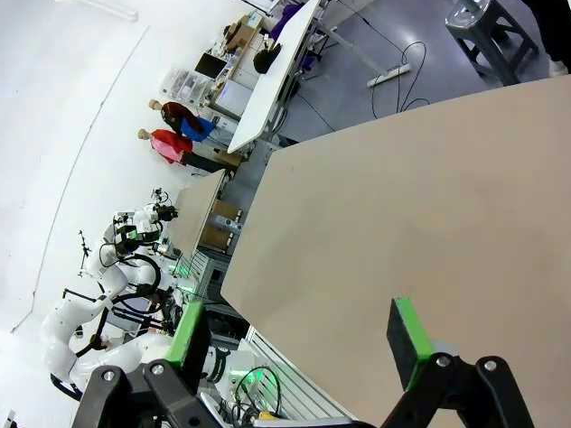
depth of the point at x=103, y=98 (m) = 4.44
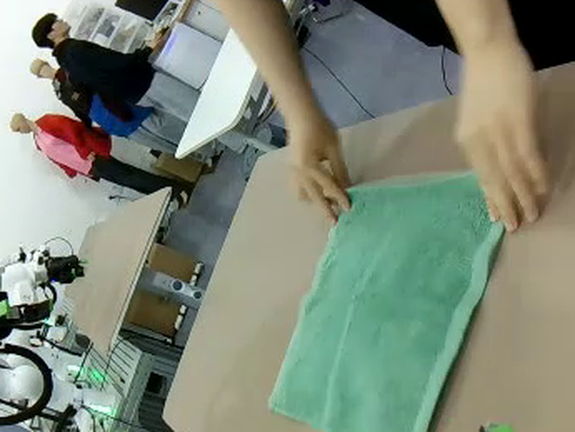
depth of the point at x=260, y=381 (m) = 0.88
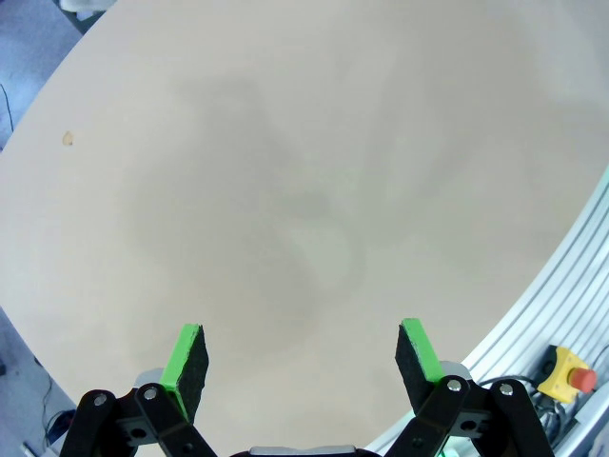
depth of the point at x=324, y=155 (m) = 0.32
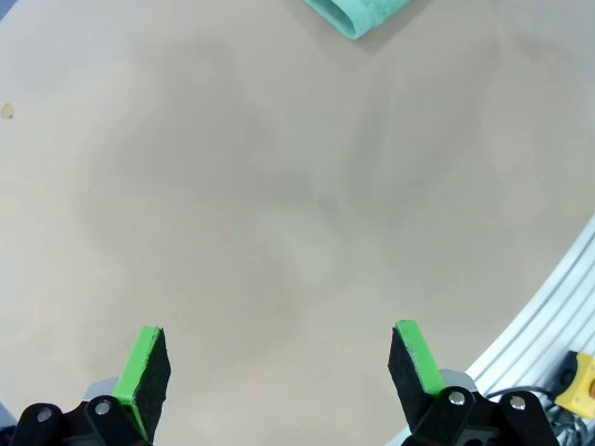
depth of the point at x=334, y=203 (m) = 0.32
